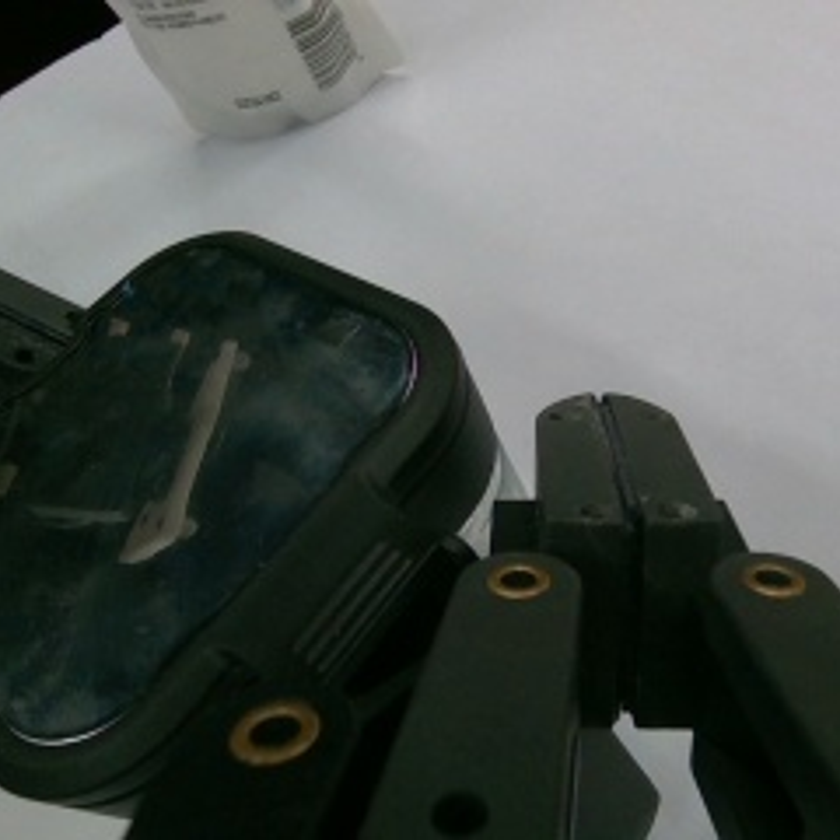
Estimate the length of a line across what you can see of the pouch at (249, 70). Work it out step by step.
Actual size ≈ 9.8 cm
Edge pixels: (152, 70), (397, 70)
Size in pixels = 397 - 152 = 245 px
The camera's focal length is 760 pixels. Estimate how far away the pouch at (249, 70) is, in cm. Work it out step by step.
Depth = focal length · actual size / size in pixels = 760 · 9.8 / 245 = 30.4 cm
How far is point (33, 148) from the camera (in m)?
0.378
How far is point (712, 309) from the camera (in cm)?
20.9
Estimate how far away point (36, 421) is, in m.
0.111
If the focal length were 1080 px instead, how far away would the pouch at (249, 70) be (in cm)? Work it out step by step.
Depth = focal length · actual size / size in pixels = 1080 · 9.8 / 245 = 43.2 cm
